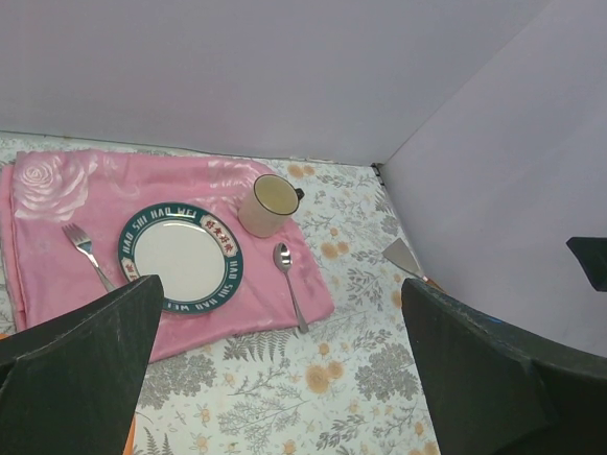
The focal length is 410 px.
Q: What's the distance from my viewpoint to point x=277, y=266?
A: Around 744mm
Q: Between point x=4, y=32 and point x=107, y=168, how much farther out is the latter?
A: Around 135mm
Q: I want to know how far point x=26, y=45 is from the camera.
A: Around 535mm
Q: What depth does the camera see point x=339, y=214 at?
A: Around 914mm
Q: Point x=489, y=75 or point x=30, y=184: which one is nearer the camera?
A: Point x=30, y=184
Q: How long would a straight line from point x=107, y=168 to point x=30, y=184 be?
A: Around 112mm
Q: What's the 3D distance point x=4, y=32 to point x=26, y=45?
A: Around 27mm
